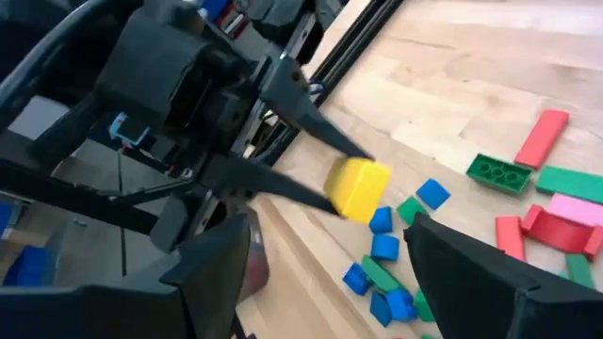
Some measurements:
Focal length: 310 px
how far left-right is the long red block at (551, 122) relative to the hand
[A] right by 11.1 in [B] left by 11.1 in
[A] right by 11.1 in
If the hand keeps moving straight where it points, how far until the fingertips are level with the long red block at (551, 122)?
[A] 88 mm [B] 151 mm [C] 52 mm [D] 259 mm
[D] 259 mm
